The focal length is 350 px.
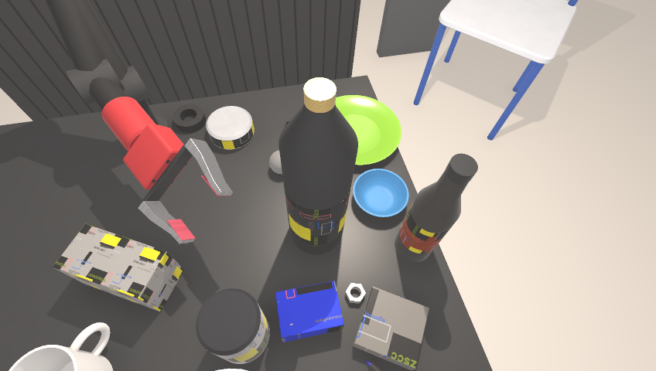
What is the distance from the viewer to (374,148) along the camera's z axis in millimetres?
677

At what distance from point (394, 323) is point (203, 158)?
0.337 metres

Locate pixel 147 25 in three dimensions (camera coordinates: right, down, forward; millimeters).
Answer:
(-363, -322, 712)

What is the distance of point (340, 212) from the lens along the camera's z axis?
47.1 cm

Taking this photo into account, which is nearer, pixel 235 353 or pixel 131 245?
pixel 235 353

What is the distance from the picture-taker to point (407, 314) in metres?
0.498

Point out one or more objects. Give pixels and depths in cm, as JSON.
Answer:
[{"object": "bottle", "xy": [435, 210], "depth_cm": 43.8}, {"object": "can", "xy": [233, 326], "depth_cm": 40.4}, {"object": "box", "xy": [121, 267], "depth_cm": 46.6}, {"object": "nut", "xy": [350, 297], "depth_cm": 52.1}]

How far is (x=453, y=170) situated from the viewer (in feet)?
1.251

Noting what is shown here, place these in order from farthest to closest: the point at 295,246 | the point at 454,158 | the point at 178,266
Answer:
1. the point at 295,246
2. the point at 178,266
3. the point at 454,158

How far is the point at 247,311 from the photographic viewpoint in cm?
41.3

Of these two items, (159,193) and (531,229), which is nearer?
(159,193)

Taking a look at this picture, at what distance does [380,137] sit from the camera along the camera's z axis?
69.3 centimetres

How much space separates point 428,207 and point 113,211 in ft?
1.665

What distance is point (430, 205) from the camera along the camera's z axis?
1.441ft

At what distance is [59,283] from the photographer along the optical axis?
0.529 m

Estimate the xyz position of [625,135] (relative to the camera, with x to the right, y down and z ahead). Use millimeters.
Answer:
(1409, -236, 1679)

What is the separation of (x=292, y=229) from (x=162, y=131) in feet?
0.740

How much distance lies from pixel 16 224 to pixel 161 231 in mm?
233
